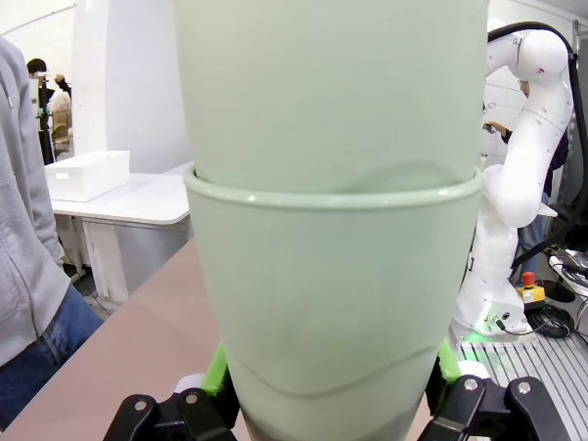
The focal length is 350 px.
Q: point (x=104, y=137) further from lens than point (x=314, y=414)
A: yes
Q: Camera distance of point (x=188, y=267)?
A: 2.5 ft
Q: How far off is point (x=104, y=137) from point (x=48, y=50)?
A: 6.1 ft
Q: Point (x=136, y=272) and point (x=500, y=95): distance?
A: 12.0 ft
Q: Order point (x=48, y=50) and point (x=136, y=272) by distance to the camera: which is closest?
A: point (x=136, y=272)
